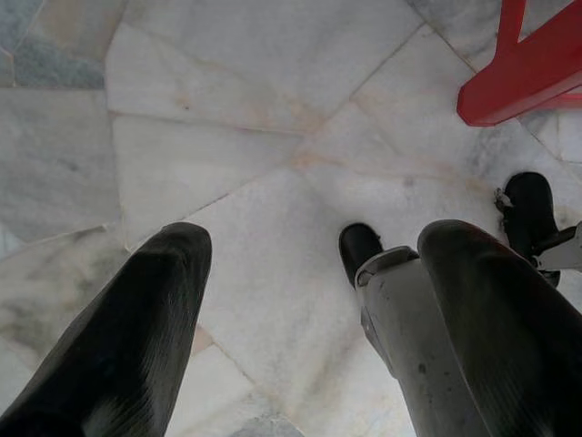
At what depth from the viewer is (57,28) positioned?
64.8 centimetres

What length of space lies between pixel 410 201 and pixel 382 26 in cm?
29.3

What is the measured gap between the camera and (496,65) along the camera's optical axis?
0.509 m

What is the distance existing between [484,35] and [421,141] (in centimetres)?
19.6

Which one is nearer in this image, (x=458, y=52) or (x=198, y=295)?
(x=198, y=295)

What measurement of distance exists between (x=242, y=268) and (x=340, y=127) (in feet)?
0.970

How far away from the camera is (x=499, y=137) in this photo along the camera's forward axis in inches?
23.90

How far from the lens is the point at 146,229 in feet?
2.160

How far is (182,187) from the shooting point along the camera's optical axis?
0.648 meters

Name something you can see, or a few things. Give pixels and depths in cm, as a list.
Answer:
- marble floor [255, 137]: 63.3 cm

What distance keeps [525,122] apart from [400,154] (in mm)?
207

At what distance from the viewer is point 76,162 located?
26.01 inches

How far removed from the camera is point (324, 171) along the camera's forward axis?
2.063ft

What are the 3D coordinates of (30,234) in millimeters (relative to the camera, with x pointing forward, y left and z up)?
(678, 488, -28)

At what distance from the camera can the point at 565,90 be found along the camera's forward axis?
0.412 m

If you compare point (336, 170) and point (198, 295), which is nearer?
point (198, 295)

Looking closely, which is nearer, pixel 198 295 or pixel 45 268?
pixel 198 295

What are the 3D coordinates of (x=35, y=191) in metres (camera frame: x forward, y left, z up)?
(0.672, 0.475, 0.051)
